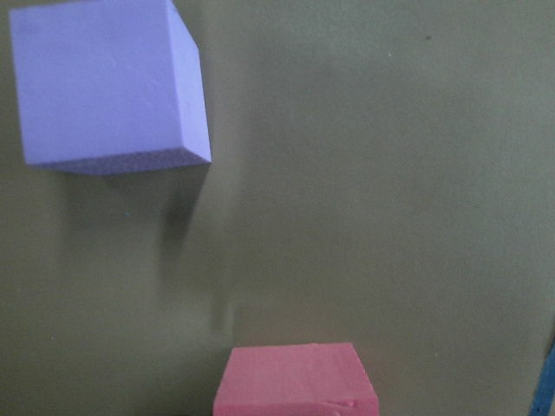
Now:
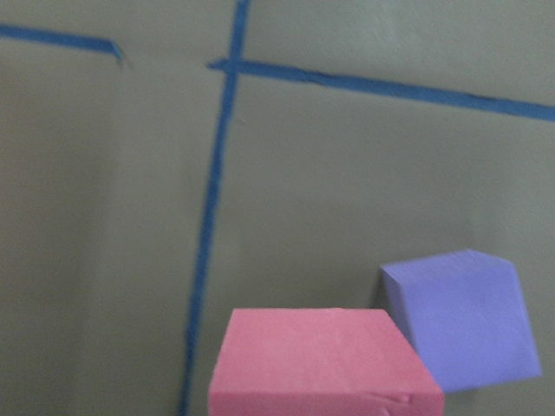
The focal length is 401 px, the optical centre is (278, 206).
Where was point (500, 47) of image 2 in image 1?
out of view
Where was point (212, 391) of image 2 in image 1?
moved
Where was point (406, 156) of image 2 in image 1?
out of view
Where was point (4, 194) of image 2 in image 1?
out of view
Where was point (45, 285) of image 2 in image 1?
out of view
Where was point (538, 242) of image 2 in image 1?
[288, 52]
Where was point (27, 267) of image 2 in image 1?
out of view
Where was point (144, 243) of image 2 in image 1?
out of view
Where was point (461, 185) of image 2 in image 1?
out of view
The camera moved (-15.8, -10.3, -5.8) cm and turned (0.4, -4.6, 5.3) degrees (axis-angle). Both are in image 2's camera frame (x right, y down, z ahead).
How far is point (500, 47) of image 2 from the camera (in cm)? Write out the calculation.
Match in image 1: out of view, so can't triangulate
Depth by eye ≈ 26.5 cm
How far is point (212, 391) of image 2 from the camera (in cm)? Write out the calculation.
Match in image 1: it moved, so can't triangulate
Depth by eye ≈ 12.6 cm
